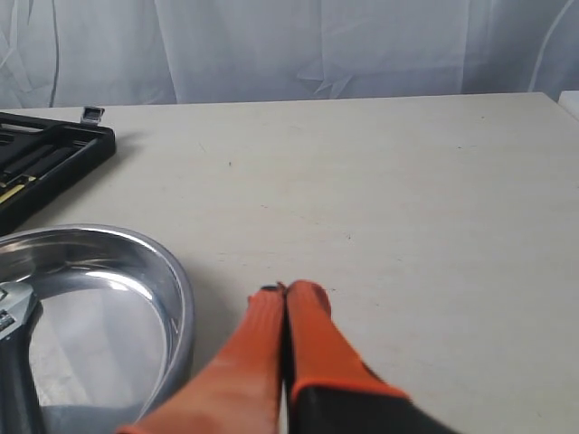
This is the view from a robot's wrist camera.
[request] Distance of the surface at (147, 38) from camera < 30 cm? Write 1 for yes and 0 for no.
[reply] 0
[request] Range to the surface at (48, 41)? Answer in cm. Leave out the unit.
[reply] 69.5
[request] Compute the depth of the surface at (372, 82) in camera coordinates. Answer in cm. Leave out the unit.
[reply] 72.1
